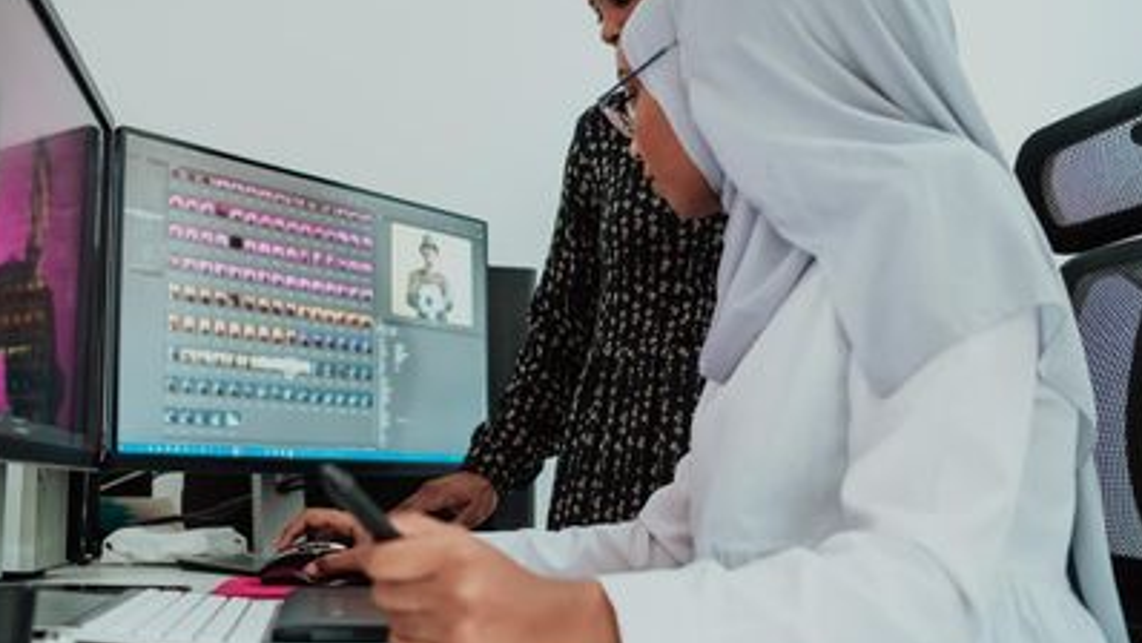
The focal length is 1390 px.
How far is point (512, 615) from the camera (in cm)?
93.3
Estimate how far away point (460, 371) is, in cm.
203.7
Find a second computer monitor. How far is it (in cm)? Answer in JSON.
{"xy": [291, 317], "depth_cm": 178.9}
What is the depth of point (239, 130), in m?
2.60
